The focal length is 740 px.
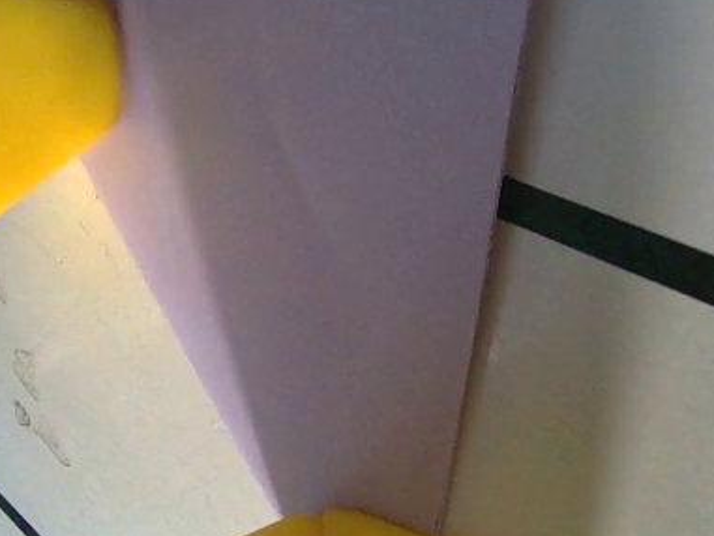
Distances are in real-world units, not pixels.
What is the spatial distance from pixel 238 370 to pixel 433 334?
3.2cm

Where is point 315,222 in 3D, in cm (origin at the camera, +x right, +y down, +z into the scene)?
(-0.5, -0.5, 8.4)

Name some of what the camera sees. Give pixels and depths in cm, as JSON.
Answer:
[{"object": "paper", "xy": [347, 160], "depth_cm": 7.9}]

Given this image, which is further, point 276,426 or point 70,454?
point 70,454

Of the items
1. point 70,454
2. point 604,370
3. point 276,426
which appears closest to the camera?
point 604,370

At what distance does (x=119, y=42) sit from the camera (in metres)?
0.090

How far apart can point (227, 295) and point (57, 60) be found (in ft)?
0.115

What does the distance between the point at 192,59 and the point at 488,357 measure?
50 mm

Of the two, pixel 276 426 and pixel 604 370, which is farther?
pixel 276 426

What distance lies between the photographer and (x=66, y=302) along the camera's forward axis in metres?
0.121

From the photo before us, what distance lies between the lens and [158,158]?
9.8 centimetres

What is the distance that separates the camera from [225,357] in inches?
3.90

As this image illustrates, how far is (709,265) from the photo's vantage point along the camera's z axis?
0.062m

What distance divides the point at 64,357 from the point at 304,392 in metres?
0.055

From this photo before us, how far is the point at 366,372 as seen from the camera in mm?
85

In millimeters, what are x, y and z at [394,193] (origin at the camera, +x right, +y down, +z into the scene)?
(4, -8, 77)

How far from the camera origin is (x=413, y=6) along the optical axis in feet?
0.233

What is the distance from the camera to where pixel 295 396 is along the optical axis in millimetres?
92
